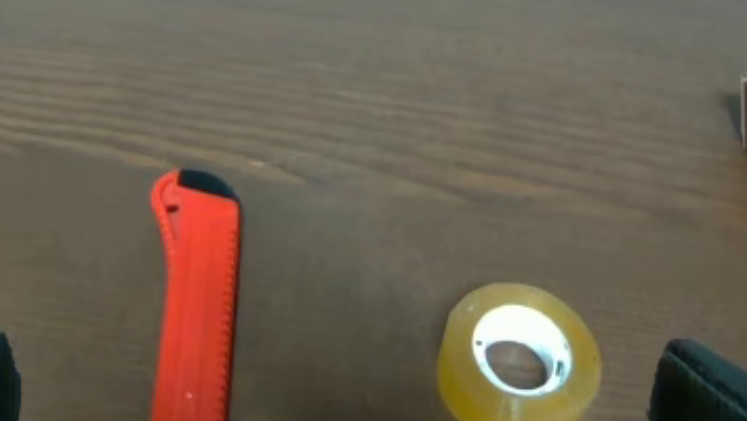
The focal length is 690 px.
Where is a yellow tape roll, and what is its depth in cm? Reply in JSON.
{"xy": [522, 417], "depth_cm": 22.3}
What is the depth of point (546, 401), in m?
0.23
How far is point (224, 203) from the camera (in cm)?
28.3
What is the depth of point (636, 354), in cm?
25.9
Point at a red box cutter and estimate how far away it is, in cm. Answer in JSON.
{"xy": [194, 203], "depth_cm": 28.3}
